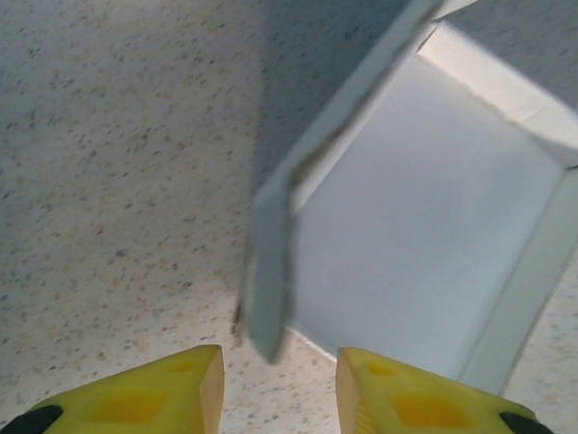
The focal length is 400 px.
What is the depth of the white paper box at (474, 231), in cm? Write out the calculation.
Actual span ≈ 16.5 cm
Edges: (325, 156), (559, 274)
Apparent span = sqrt((559 - 325)^2 + (274 - 156)^2) = 262 px
Depth = focal length * actual span / apparent span = 400 * 16.5 / 262 = 25.2 cm
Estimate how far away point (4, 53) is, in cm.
22.4
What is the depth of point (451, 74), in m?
0.266
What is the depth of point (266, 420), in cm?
20.6
